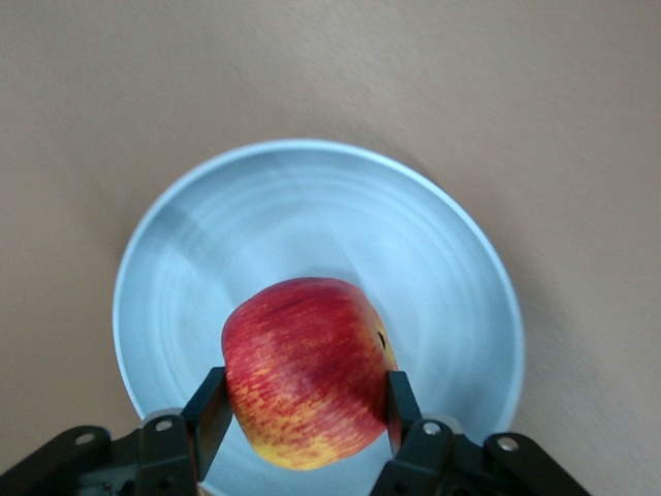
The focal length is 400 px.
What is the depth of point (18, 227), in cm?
23.7
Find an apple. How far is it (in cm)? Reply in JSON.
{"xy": [308, 351], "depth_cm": 13.4}
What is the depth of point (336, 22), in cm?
18.7
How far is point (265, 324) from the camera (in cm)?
13.9
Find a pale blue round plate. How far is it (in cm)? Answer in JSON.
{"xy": [270, 212], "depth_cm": 20.2}
